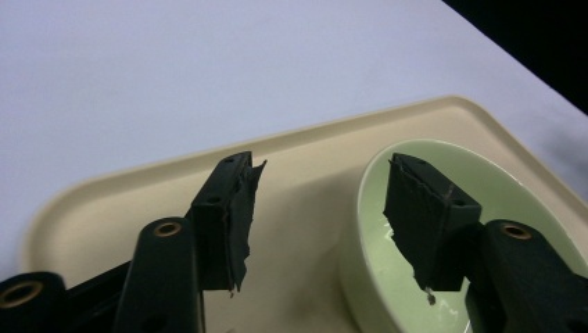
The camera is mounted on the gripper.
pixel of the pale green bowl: column 509, row 183
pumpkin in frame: No.
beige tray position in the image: column 305, row 157
